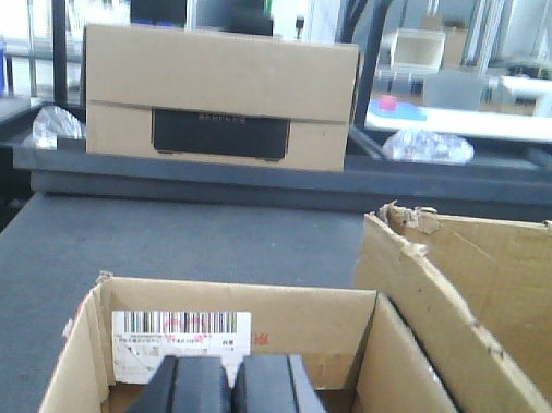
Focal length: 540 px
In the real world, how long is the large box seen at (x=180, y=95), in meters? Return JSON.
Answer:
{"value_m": 0.458}
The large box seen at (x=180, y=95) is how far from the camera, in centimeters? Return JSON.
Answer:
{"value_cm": 92.4}
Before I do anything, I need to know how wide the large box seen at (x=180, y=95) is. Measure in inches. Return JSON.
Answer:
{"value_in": 8.6}
